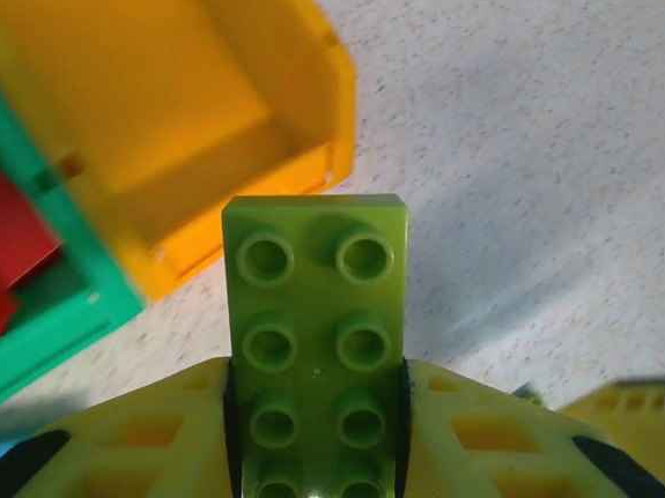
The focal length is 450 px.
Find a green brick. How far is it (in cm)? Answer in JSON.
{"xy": [316, 264], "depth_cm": 7.8}
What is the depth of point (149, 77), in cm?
23.3
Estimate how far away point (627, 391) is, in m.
0.20
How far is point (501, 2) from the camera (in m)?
0.33
